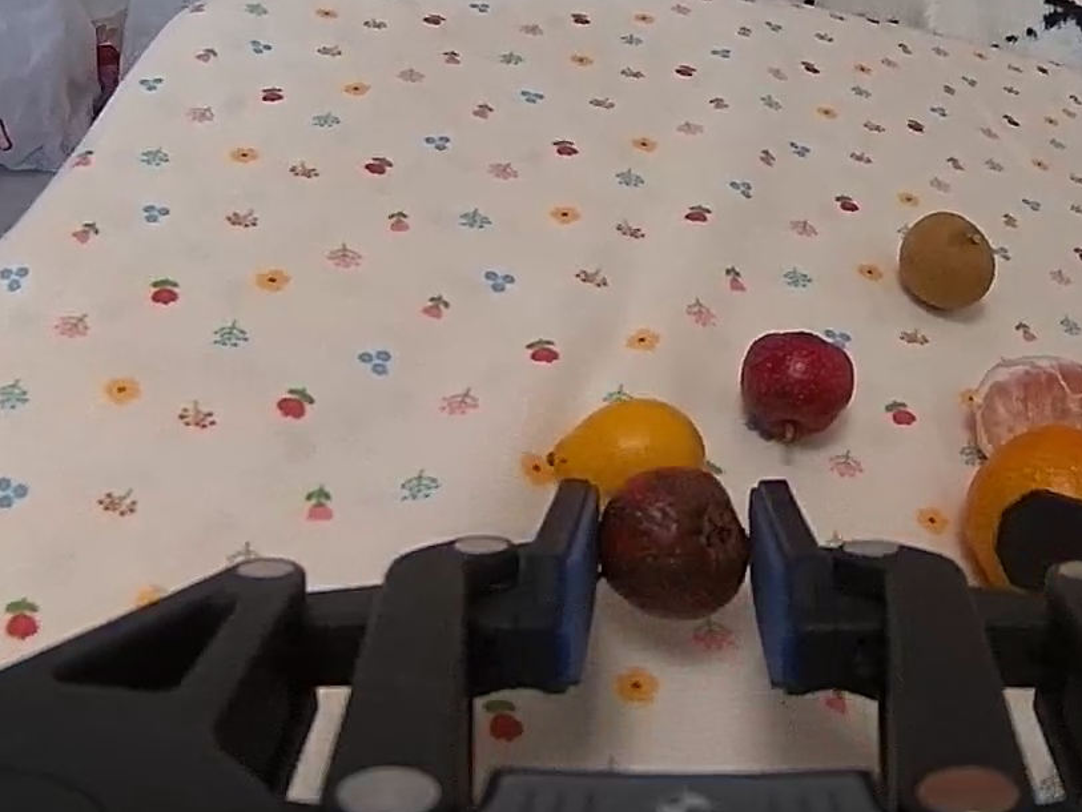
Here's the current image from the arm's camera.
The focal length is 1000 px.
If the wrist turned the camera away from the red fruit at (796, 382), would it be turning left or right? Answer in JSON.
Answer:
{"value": "left"}
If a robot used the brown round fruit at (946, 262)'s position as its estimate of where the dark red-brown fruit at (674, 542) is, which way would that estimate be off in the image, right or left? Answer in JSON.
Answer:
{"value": "right"}
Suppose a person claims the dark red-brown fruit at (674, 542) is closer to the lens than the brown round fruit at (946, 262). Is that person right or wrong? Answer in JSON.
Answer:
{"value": "right"}
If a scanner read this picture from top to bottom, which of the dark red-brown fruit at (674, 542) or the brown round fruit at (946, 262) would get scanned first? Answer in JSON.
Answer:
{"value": "the brown round fruit"}
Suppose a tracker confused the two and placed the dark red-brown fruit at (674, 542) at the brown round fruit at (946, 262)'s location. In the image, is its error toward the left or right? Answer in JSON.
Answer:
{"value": "right"}
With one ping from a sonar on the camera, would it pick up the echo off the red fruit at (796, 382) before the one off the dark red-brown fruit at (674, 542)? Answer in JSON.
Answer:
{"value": "no"}
